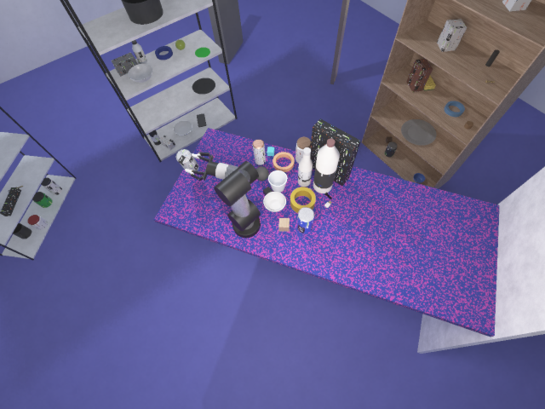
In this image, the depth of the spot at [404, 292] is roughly 4.0 feet.
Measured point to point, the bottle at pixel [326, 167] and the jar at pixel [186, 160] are 1.9 feet apart.
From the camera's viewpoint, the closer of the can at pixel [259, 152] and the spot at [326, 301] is the can at pixel [259, 152].
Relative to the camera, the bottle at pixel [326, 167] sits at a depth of 4.2 feet.
